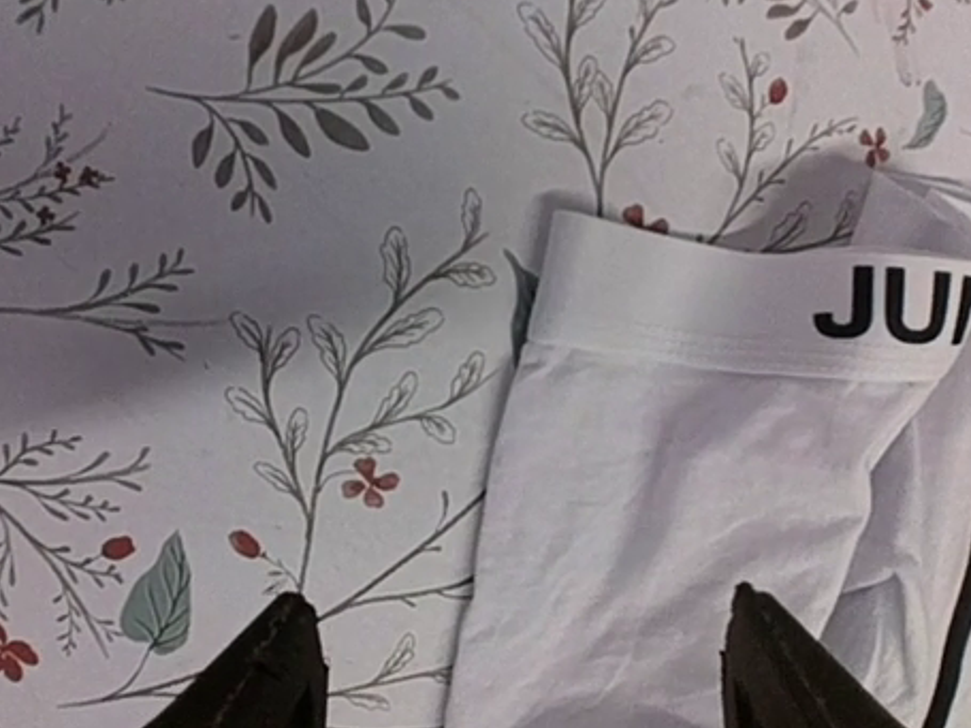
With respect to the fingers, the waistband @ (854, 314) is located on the right.
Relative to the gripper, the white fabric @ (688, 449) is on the right.
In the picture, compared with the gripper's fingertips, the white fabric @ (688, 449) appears higher.
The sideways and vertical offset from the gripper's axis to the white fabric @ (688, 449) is 4.0cm to the right and 3.0cm down.
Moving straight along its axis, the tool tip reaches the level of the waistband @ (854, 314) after 7.4cm.
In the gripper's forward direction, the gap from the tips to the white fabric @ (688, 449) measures 7.5cm.
